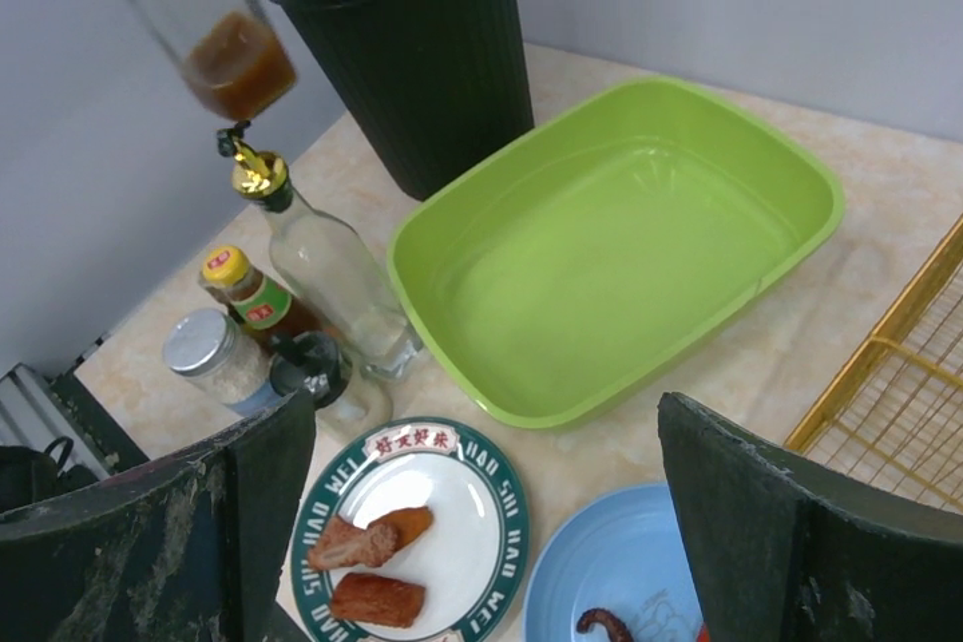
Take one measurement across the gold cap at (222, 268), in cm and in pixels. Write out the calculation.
Actual span ≈ 3.3 cm
Endpoints: (209, 282), (241, 250)
Span in the image = √((241 - 209)² + (282 - 250)²) = 45 px
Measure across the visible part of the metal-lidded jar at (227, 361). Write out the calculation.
Actual span ≈ 5.4 cm
Endpoints: (207, 392), (245, 335)
Span in the image = √((245 - 207)² + (392 - 335)²) = 69 px
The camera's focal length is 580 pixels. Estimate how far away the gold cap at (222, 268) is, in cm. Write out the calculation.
Distance from the camera = focal length × actual span / span in the image = 580 × 3.3 / 45 = 42.5 cm
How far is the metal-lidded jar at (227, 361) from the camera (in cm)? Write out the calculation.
Distance from the camera = focal length × actual span / span in the image = 580 × 5.4 / 69 = 45.4 cm
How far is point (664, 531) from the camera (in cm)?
43.0
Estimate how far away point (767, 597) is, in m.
0.090
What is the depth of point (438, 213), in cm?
57.6
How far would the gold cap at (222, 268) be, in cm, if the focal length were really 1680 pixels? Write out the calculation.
Distance from the camera = focal length × actual span / span in the image = 1680 × 3.3 / 45 = 123.2 cm
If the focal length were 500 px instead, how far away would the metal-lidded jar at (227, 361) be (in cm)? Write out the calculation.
Distance from the camera = focal length × actual span / span in the image = 500 × 5.4 / 69 = 39.1 cm
